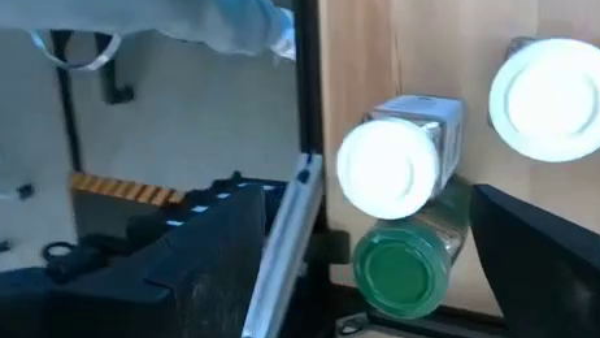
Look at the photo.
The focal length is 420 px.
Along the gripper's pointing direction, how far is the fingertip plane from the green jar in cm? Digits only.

6.5

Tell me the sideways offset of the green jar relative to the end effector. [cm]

right 2.4

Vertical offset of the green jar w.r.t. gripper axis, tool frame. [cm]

down 6.4

